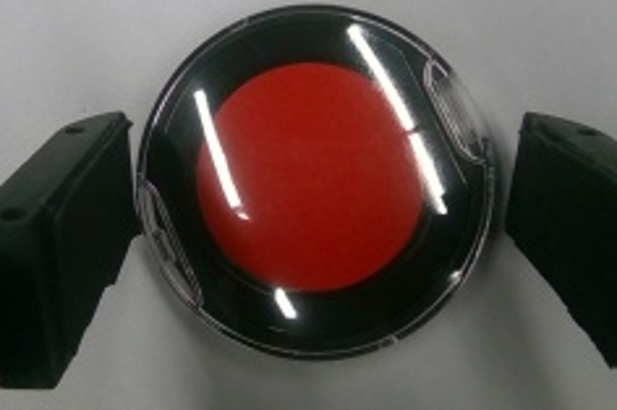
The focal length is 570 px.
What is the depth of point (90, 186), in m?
0.078
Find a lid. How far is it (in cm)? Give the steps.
Pixel: (317, 152)
Edge pixels: (190, 57), (438, 304)
Apparent size = √((438 - 190)² + (304 - 57)²) = 350 px
Actual size ≈ 6.0 cm
Depth = focal length · actual size / apparent size = 570 · 6.0 / 350 = 9.8 cm
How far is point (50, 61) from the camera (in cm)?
11.3
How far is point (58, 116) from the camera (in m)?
0.112
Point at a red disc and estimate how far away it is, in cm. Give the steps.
Pixel: (309, 197)
Edge pixels: (274, 68), (337, 289)
Apparent size = √((337 - 274)² + (289 - 68)²) = 230 px
Actual size ≈ 4.0 cm
Depth = focal length · actual size / apparent size = 570 · 4.0 / 230 = 9.9 cm
